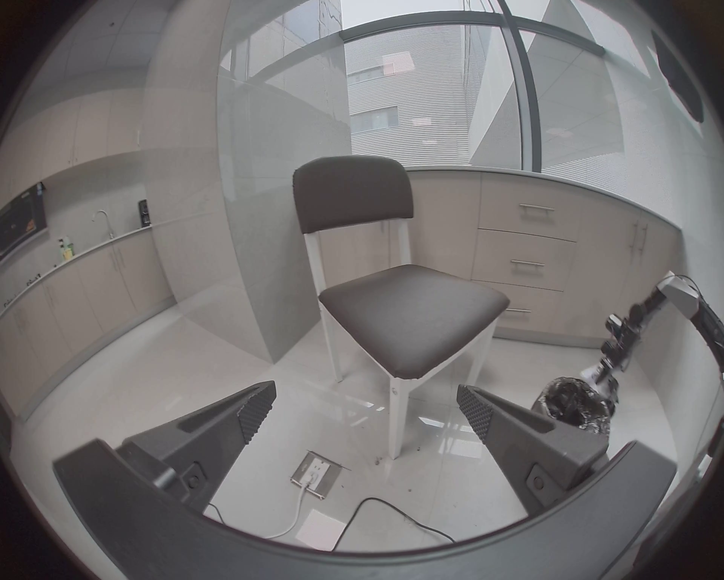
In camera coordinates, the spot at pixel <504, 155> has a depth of 88 cm.
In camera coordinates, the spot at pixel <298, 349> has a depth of 95 cm.
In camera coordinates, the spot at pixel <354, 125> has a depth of 129 cm.
